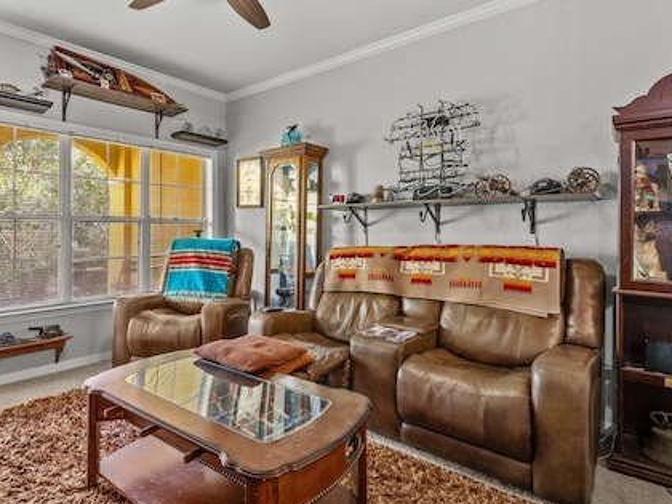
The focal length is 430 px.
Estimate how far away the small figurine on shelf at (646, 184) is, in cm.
217.6
